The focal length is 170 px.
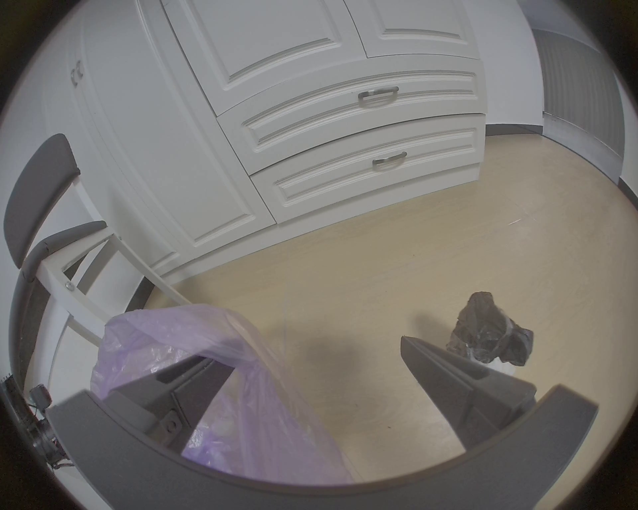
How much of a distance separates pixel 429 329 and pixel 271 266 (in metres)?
0.473

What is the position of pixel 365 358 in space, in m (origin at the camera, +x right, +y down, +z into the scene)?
(0.087, 0.190, 0.283)

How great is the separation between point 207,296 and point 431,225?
78.8 cm

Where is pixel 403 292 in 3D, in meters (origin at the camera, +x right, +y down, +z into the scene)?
(0.183, 0.079, 0.346)

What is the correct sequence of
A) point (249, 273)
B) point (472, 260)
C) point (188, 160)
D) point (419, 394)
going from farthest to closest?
1. point (249, 273)
2. point (188, 160)
3. point (472, 260)
4. point (419, 394)

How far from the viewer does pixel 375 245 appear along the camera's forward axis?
0.466 meters

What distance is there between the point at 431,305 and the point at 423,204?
0.365m

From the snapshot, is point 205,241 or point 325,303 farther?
point 205,241

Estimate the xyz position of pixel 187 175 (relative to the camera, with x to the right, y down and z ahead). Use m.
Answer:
(-0.392, -0.240, 0.407)

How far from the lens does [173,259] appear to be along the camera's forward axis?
0.615 meters

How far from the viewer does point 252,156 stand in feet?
1.336

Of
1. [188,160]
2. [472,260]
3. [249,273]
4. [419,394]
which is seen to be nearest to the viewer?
[419,394]

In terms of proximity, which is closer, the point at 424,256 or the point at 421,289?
the point at 421,289

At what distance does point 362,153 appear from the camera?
433 mm

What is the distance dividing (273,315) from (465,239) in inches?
21.21

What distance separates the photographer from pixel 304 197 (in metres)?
0.513

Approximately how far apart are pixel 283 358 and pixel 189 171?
564mm

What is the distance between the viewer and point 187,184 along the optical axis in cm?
42.6

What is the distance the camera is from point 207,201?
0.478m

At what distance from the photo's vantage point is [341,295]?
0.398m

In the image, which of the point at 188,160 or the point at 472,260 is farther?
the point at 188,160

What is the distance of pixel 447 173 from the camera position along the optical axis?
47.9cm

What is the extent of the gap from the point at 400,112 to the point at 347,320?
54.0 cm
